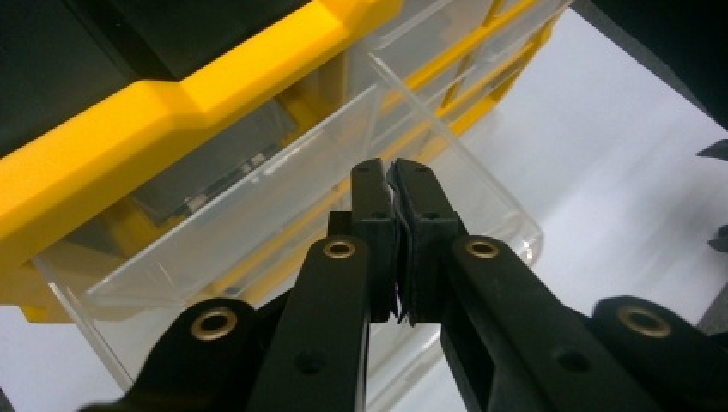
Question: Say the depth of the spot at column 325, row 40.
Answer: 12.0 cm

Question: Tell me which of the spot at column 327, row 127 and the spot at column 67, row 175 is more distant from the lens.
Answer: the spot at column 327, row 127

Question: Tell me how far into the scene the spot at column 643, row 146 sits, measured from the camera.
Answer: 47.3 cm

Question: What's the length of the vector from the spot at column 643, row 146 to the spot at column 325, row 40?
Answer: 51.1 cm

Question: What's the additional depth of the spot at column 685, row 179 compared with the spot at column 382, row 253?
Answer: 37.5 cm

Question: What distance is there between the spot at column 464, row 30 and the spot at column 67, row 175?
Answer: 20.8 cm

